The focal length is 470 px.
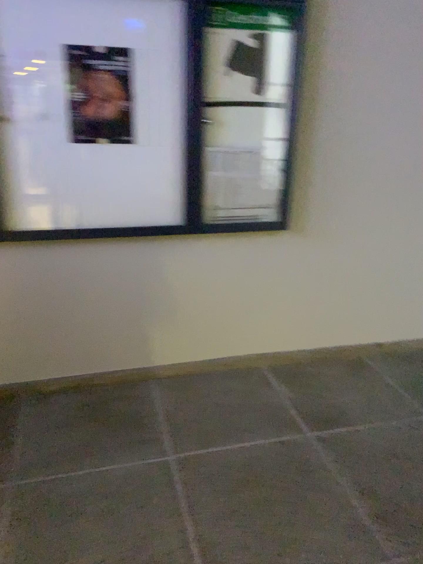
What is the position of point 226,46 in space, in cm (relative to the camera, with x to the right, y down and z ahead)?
(8, -110, 223)

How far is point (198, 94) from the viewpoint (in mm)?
2273

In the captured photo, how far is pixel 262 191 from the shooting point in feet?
8.24

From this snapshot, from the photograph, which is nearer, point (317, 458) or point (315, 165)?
point (317, 458)

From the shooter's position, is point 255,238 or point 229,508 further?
point 255,238

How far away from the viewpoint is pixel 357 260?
9.36ft

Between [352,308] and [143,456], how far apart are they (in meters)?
1.61

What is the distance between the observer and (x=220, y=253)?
2.60 metres

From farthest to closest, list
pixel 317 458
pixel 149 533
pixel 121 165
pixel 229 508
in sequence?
pixel 121 165 → pixel 317 458 → pixel 229 508 → pixel 149 533

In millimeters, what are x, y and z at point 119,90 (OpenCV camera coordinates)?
(-426, -863, 2170)

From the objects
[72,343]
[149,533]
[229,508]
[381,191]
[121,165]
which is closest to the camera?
[149,533]

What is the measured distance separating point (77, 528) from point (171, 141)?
1.73m

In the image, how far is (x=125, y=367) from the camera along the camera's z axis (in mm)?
2680

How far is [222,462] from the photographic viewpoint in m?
2.08

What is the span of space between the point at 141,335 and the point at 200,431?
0.66m

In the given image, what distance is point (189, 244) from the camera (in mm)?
2535

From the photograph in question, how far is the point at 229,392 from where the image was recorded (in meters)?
2.60

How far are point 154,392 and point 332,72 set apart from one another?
6.40ft

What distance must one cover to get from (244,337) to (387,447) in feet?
3.26

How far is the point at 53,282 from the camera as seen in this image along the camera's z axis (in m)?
2.40

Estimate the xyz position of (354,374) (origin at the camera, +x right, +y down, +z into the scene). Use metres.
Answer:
(0.86, 0.59, 2.79)

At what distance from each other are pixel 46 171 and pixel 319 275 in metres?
1.64
